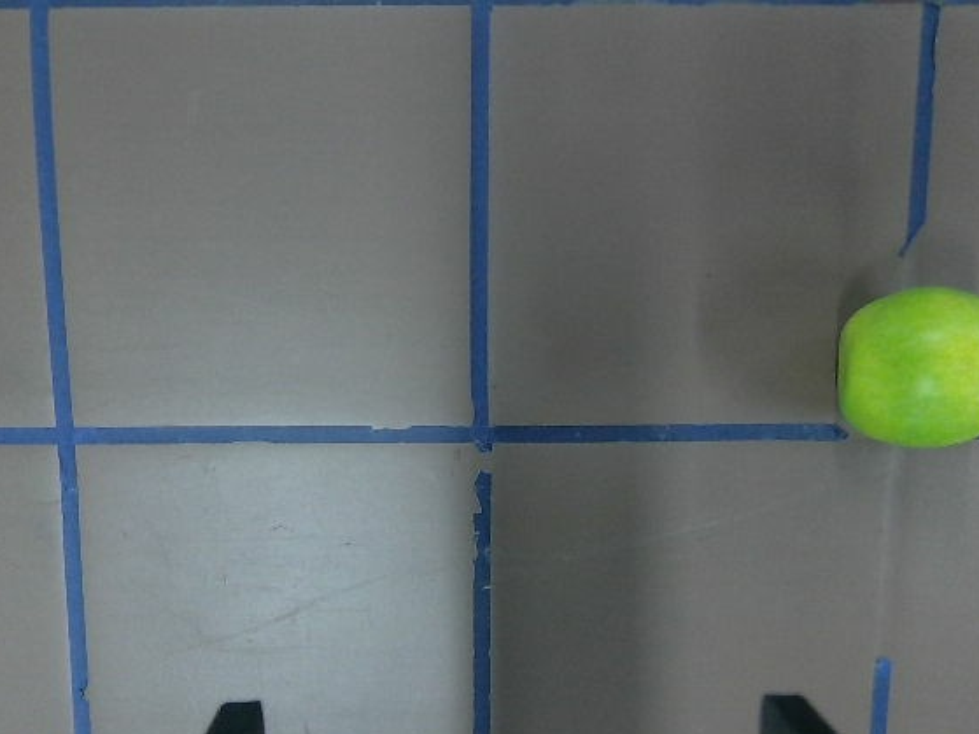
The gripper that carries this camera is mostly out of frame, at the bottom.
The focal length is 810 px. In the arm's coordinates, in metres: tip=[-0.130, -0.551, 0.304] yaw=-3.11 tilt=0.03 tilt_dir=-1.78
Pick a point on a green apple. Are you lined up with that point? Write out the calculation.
Green apple: at (920, 349)
Spot straight below the gripper: (466, 478)
Gap right in the picture ≈ 0.220 m
Gap up in the picture ≈ 0.068 m
Picture right, in the arm's axes = (cos(yaw), sin(yaw)) = (cos(-3.11), sin(-3.11)) = (-1.000, -0.032)
Picture up, in the arm's axes = (-sin(yaw), cos(yaw)) = (0.032, -1.000)
Move = gap right × picture right + gap up × picture up = 0.220 × (-1.000, -0.032) + 0.068 × (0.032, -1.000) = (-0.218, -0.075) m
Target = tip + move = (-0.130, -0.551) + (-0.218, -0.075) = (-0.348, -0.626) m
Length of the move = √((-0.218)² + (-0.075)²) = 0.231 m
Lined up (within 0.02 m)? 0.231 ≥ 0.02, so no
